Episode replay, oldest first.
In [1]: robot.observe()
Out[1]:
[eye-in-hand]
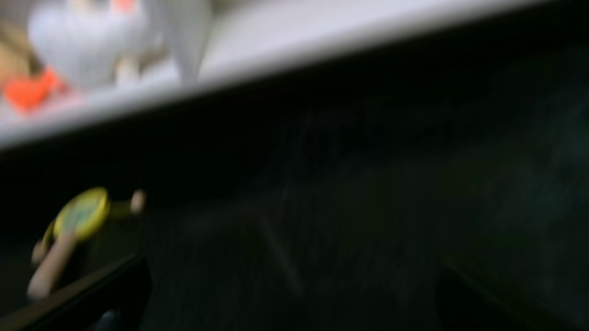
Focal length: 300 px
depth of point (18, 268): 32.8 cm
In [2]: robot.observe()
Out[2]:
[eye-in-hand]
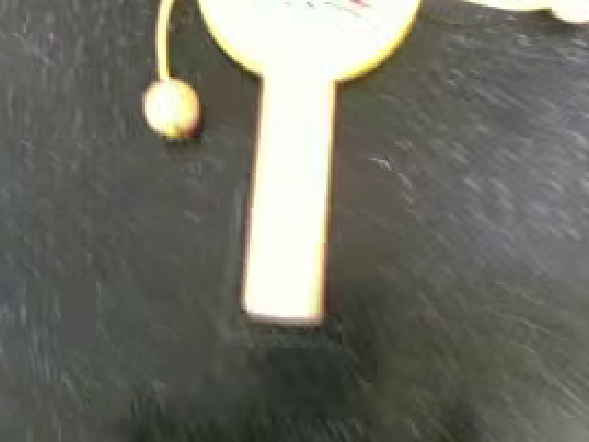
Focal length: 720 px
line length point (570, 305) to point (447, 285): 3.2 cm
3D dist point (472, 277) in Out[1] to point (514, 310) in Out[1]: 1.5 cm
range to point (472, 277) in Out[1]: 8.3 cm
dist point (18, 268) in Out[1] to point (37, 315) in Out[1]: 37.8 cm
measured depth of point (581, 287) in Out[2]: 18.6 cm
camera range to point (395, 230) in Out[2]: 19.0 cm
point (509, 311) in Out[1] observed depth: 6.8 cm
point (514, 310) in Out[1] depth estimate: 6.8 cm
